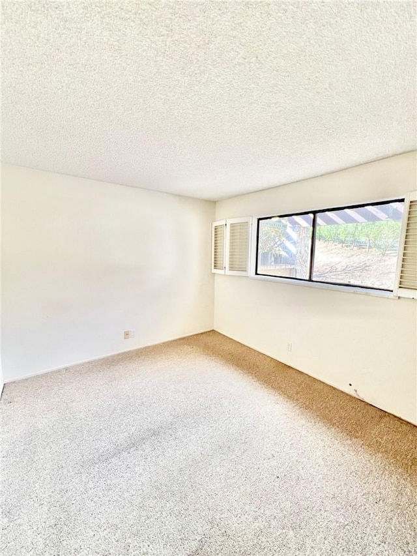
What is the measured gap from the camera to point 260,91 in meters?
1.27

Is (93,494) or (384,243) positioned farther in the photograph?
(384,243)

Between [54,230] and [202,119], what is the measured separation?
7.00ft

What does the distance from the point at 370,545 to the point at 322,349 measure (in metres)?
1.65

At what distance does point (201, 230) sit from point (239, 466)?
3.17 metres

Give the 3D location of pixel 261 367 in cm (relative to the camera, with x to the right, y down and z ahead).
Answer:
(67, 114, 297)

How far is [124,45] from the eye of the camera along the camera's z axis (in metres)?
1.00

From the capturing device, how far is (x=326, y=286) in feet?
8.43

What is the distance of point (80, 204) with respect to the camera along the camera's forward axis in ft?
9.29

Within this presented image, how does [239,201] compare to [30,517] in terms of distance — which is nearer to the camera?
[30,517]

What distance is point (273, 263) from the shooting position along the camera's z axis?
333 cm

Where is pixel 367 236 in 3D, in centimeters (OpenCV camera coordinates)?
(157, -41, 233)

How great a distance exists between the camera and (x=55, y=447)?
1.71 meters

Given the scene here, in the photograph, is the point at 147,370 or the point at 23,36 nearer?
the point at 23,36

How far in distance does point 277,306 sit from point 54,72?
295 cm

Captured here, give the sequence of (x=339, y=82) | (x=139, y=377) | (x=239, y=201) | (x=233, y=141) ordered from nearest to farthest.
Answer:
(x=339, y=82) → (x=233, y=141) → (x=139, y=377) → (x=239, y=201)

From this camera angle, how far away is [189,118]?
5.03 feet

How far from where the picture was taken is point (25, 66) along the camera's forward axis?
1122mm

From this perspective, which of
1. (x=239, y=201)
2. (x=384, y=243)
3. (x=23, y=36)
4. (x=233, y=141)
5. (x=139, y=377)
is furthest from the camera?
(x=239, y=201)

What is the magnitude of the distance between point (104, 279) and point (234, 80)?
2.62 meters

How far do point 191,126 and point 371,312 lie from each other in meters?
2.26

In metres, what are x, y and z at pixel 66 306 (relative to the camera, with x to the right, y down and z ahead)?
(-1.72, 0.35, 2.83)

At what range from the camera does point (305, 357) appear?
2.83 meters
